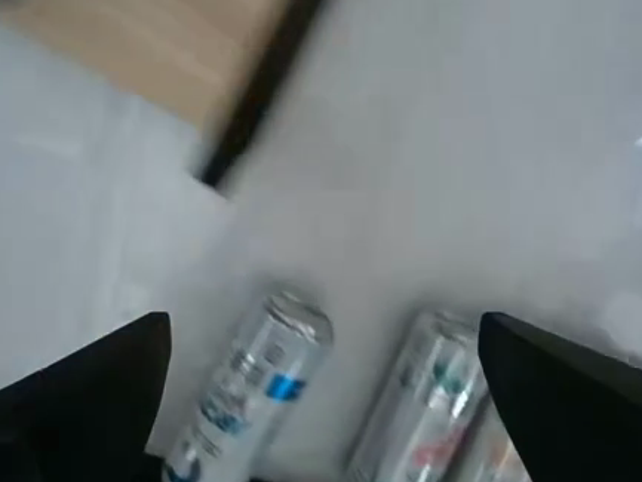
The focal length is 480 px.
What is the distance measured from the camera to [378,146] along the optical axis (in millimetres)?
315

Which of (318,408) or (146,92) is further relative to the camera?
(318,408)

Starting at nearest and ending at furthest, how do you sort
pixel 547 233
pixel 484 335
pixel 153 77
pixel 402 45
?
pixel 484 335
pixel 153 77
pixel 402 45
pixel 547 233

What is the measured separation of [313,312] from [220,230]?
8.2 centimetres

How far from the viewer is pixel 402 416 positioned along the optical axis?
313mm

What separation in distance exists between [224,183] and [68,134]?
0.104m

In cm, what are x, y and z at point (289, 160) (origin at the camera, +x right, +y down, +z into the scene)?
(-2.1, -5.2, 31.2)

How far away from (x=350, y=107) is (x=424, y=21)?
6.7 cm

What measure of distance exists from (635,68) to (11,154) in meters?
0.402

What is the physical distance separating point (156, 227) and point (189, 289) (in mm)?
48

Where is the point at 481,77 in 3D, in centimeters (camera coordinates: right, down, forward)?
(9.9, -10.2, 31.2)

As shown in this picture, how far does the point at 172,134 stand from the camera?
0.987 feet

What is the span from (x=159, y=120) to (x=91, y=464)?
26.4 cm

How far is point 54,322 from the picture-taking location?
12.68 inches

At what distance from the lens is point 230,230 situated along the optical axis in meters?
0.319

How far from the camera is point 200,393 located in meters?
0.345

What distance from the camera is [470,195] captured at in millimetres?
329

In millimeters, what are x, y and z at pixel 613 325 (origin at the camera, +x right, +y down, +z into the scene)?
(208, 61, 361)

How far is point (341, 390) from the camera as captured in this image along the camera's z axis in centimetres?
35.4

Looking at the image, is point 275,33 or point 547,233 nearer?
point 275,33

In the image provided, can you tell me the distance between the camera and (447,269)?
34.0 cm

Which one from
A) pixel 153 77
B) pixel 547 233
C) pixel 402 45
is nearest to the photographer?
pixel 153 77
